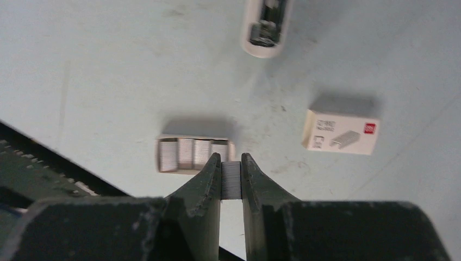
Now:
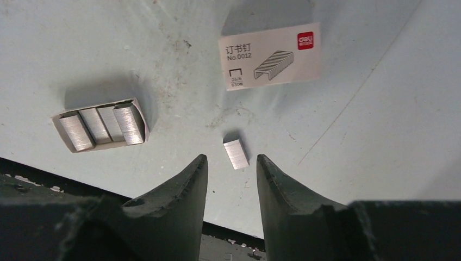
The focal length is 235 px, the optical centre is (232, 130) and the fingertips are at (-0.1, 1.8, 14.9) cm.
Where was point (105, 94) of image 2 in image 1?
[202, 130]
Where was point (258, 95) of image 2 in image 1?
[319, 156]
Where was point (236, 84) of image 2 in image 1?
[316, 146]
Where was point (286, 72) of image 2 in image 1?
[351, 145]
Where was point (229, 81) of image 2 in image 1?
[312, 143]
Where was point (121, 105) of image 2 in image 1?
[217, 141]
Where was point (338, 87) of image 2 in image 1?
[373, 161]
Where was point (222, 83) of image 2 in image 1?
[296, 142]
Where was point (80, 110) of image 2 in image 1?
[180, 138]
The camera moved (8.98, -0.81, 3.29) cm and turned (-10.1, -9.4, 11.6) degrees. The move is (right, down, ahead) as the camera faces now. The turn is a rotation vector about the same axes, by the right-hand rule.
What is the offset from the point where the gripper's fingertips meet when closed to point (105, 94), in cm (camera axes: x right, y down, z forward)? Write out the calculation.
Same point in image 1: (202, 130)
Lens distortion: small
With the camera's turn undone = (202, 130) rotated by (10.1, 9.4, -11.6) degrees = (237, 91)
Shift in x = 237 - 105 = 132 px
Pixels from centre = 237 - 232 = 5 px
Depth = (focal length * move right - pixels from centre * move ahead) / shift = (235 * 8.98 - 5 * 3.29) / 132 = (2110.3 - 16.45) / 132 = 2093.85 / 132 = 15.9 cm
Right of the camera = (x - centre x) * depth / focal length = (105 - 232) * 15.9 / 235 = -8.6 cm
Down from the camera = (y - centre y) * depth / focal length = (94 - 130) * 15.9 / 235 = -2.4 cm
Offset = (right, down, depth) - fingertips = (-8.6, -2.4, 15.9) - (-0.1, 1.8, 14.9) = (-8.5, -4.2, 1.0) cm
Between the fingers? no
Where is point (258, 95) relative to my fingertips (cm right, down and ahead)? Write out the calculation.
Same point in image 1: (319, 156)
Lens distortion: small
With the camera's turn undone = (319, 156) rotated by (10.1, 9.4, -11.6) degrees = (366, 91)
Shift in x = 366 - 258 = 108 px
Pixels from centre = 366 - 232 = 134 px
Depth = (focal length * move right - pixels from centre * move ahead) / shift = (235 * 8.98 - 134 * 3.29) / 108 = (2110.3 - 440.86) / 108 = 1669.44 / 108 = 15.5 cm
Right of the camera = (x - centre x) * depth / focal length = (258 - 232) * 15.5 / 235 = 1.7 cm
Down from the camera = (y - centre y) * depth / focal length = (95 - 130) * 15.5 / 235 = -2.3 cm
Offset = (right, down, depth) - fingertips = (1.7, -2.3, 15.5) - (-0.1, 1.8, 14.9) = (1.8, -4.1, 0.6) cm
Between the fingers? no
